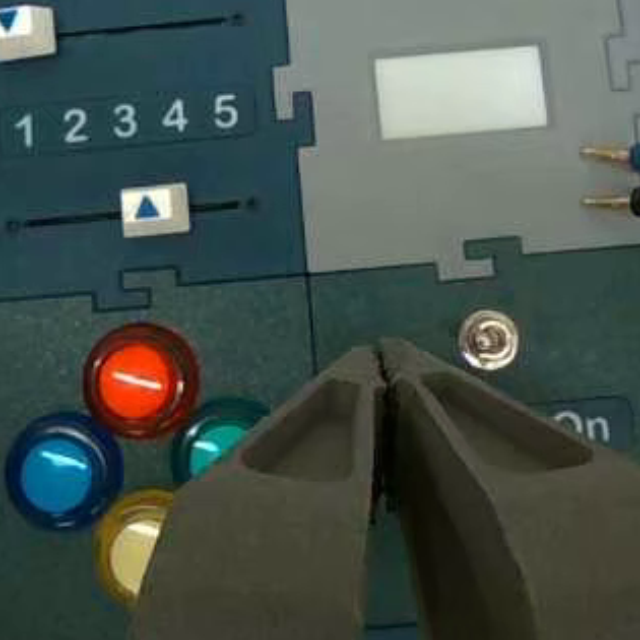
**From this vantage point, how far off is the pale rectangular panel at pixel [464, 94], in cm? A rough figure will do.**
~26 cm

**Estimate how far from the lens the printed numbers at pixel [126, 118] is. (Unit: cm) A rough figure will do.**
~26 cm

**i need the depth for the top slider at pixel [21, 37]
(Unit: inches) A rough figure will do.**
~10 in

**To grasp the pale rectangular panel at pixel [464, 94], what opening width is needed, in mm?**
~25 mm

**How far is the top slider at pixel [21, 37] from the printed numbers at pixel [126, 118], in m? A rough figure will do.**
~0.04 m

